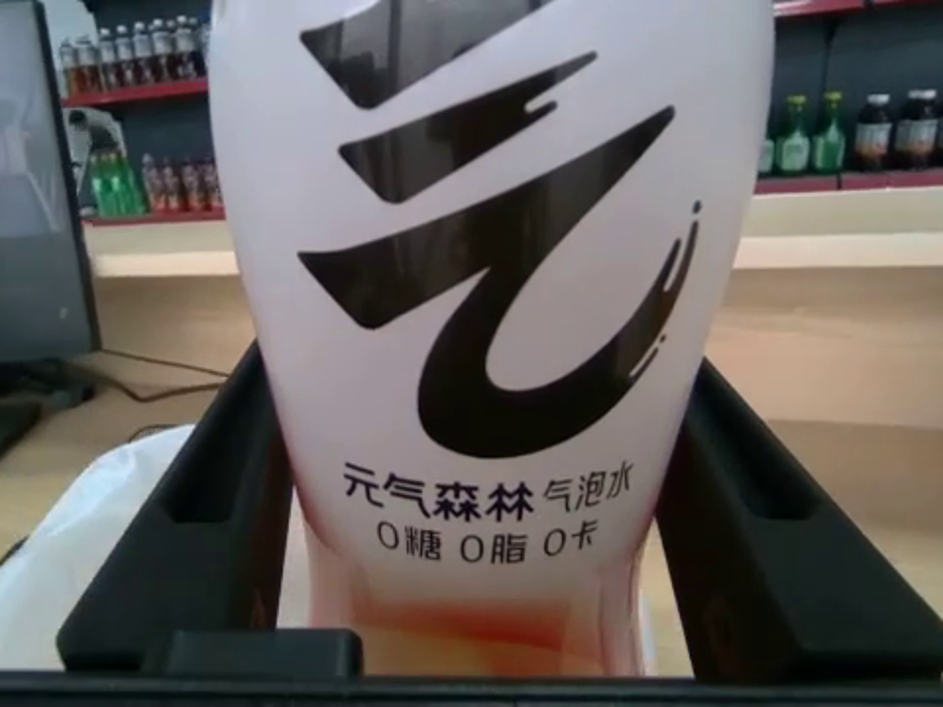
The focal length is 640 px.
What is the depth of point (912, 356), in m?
0.480
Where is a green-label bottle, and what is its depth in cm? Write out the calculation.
Pixel: (830, 138)
Edge pixels: (829, 93), (829, 171)
Size in the image = 171 − 93 = 78 px
Actual size ≈ 20.5 cm
Depth = focal length × actual size ÷ size in the image = 640 × 20.5 ÷ 78 = 168.2 cm
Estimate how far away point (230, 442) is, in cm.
9.3
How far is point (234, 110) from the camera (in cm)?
6.6
